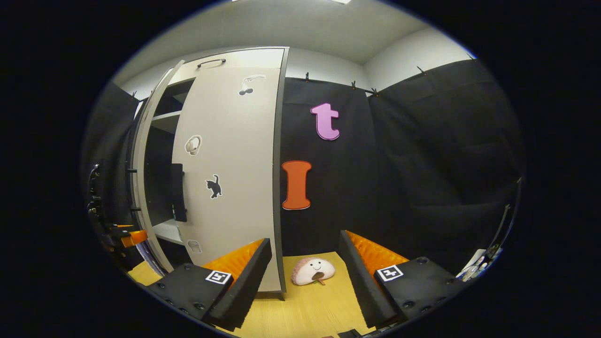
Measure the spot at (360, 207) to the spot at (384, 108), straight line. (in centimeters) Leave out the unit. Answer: 92.2
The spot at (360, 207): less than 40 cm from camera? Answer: Nope.
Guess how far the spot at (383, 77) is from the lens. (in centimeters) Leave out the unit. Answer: 145.0
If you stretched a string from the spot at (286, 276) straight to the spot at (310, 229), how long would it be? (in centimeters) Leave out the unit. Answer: 38.7
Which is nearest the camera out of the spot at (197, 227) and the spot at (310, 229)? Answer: spot at (197, 227)
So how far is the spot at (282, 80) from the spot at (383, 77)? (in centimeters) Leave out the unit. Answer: 198.2
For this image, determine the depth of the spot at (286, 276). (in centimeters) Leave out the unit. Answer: 63.9
